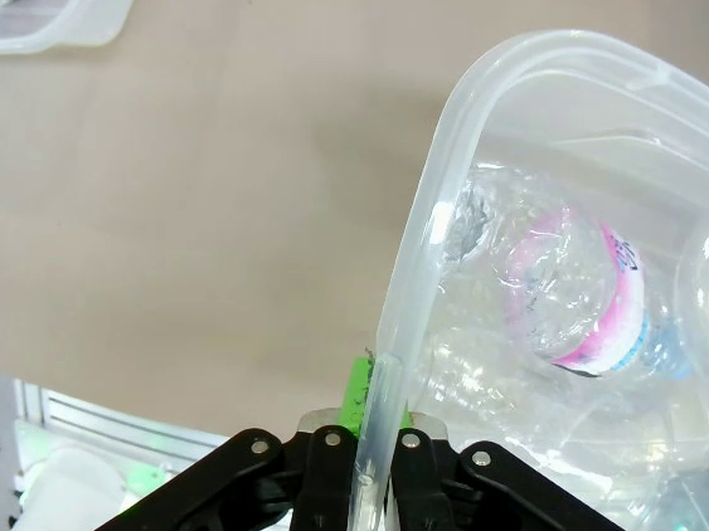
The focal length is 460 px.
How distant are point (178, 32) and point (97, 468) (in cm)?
53.4

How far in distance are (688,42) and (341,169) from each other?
341mm

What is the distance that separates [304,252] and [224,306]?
0.07m

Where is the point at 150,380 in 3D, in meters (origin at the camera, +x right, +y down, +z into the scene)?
(-0.168, 0.094, 0.342)

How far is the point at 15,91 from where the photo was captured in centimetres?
27.6

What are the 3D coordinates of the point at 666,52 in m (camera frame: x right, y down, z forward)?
(0.271, -0.187, 0.299)

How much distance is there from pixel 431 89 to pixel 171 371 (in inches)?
11.53

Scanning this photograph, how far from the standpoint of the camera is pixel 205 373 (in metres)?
0.34

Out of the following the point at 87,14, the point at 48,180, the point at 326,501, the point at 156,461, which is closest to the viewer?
the point at 326,501

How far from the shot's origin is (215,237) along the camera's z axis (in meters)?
0.32

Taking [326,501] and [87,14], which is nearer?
[326,501]

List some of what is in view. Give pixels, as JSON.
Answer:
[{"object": "pink-labelled bottle", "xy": [573, 296]}]

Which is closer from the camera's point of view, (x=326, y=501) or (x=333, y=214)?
(x=326, y=501)

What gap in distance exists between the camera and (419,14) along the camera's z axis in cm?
28.8

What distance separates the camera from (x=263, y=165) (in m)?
0.31

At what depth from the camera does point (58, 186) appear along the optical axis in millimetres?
299

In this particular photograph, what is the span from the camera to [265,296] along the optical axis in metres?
0.33

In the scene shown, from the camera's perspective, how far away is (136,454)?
0.52 m
